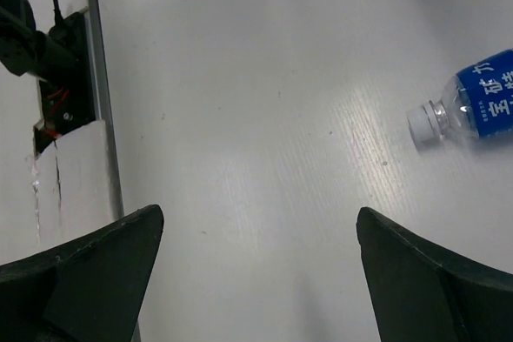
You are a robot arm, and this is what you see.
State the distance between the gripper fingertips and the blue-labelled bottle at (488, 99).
0.215 meters.
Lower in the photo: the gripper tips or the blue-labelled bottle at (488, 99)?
The gripper tips.
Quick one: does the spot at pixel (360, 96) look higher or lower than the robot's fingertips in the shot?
Higher.
